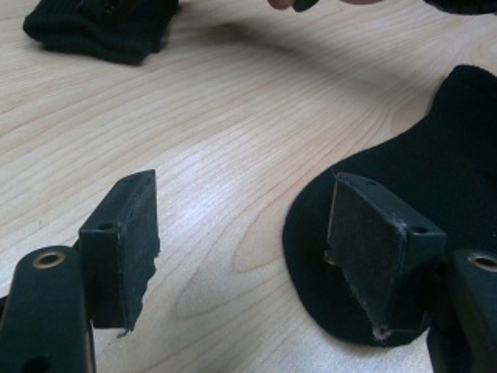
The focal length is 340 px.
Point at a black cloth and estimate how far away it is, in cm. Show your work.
Position in the image: (70, 25)
Edge pixels: (25, 32), (163, 32)
Size in pixels = 163 - 25 = 138 px
Physical size ≈ 8.5 cm
Distance from the camera = focal length · physical size / size in pixels = 340 · 8.5 / 138 = 20.9 cm
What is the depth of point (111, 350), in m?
0.107
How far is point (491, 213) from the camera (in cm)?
17.8
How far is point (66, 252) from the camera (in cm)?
7.0
